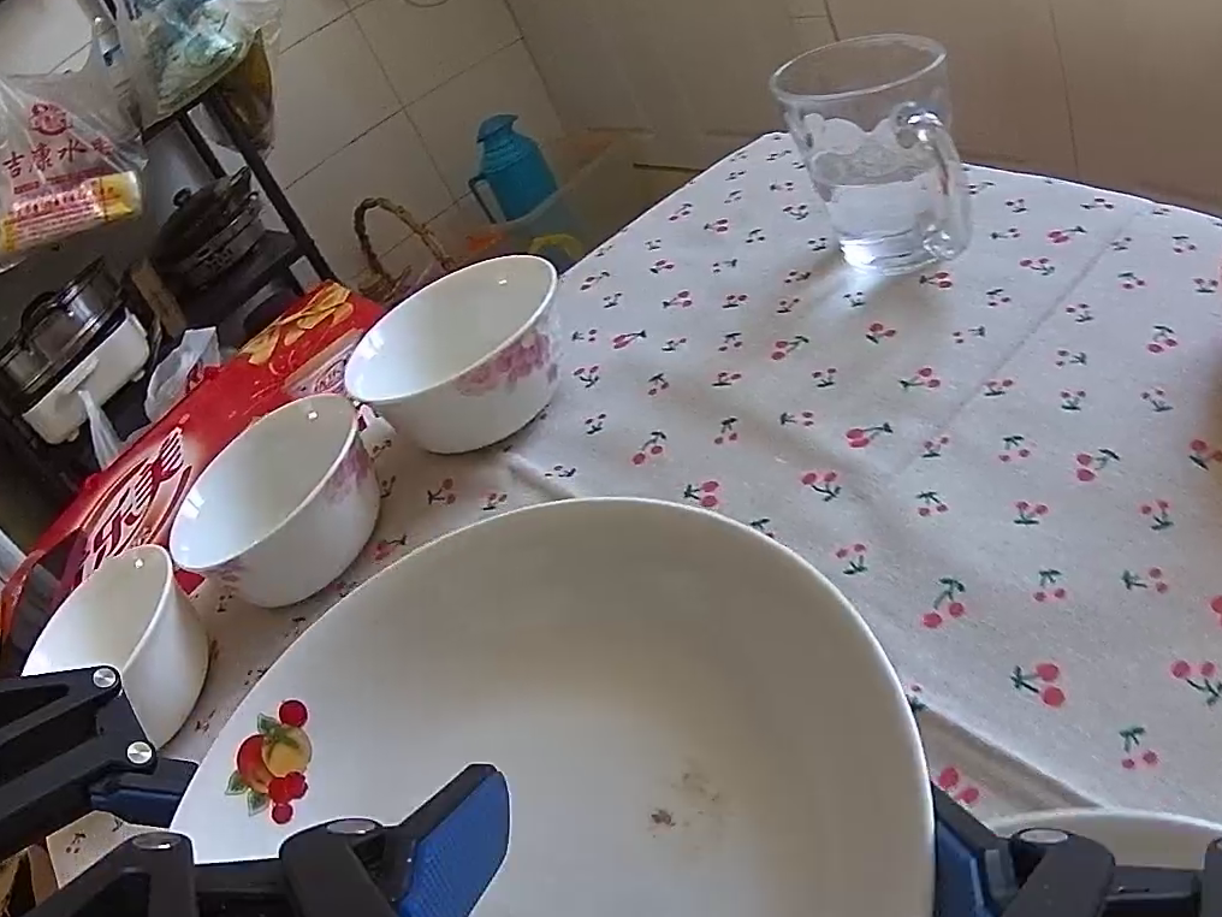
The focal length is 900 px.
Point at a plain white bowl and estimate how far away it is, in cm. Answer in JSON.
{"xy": [444, 339], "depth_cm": 42.7}
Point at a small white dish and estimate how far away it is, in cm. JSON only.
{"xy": [718, 817], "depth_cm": 15.4}
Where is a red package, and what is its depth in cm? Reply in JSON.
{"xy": [124, 508], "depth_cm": 59.9}
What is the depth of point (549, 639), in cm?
17.7
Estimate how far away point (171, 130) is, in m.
1.284
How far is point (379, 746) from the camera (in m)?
0.184
